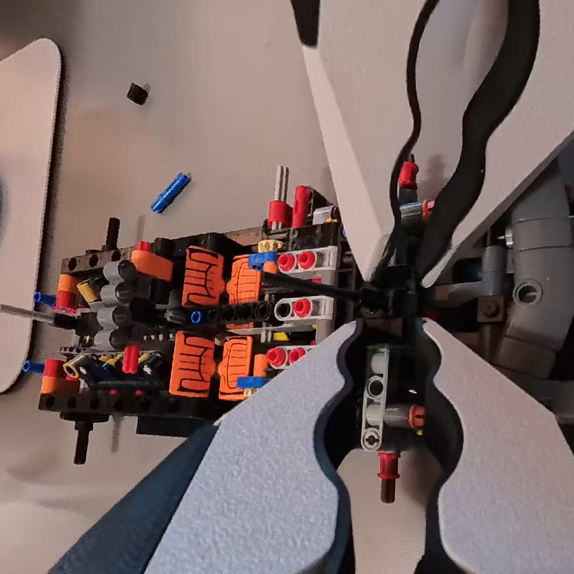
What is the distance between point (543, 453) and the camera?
77 mm

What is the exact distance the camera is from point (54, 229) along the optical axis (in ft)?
1.13

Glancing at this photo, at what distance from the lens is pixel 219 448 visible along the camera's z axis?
9.0cm

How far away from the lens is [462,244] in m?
0.13

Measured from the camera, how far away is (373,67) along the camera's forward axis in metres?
0.11

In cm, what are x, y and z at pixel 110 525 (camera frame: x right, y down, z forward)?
(-2.5, 3.6, 7.7)

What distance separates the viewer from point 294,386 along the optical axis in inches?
4.12

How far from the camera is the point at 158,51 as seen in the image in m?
0.32

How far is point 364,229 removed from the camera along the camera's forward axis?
0.446ft

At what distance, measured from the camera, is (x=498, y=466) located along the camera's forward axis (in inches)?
2.98
